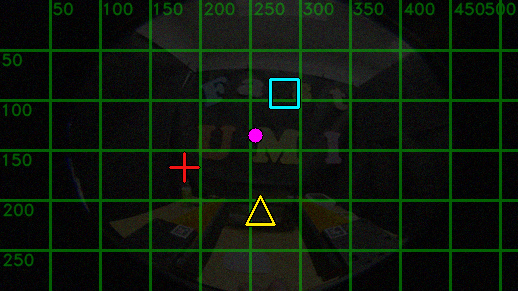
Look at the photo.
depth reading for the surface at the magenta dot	989 mm
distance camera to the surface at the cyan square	1064 mm
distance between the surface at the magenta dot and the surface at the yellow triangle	656 mm
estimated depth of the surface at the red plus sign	896 mm
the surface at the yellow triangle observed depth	467 mm
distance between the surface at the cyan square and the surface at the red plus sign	1100 mm
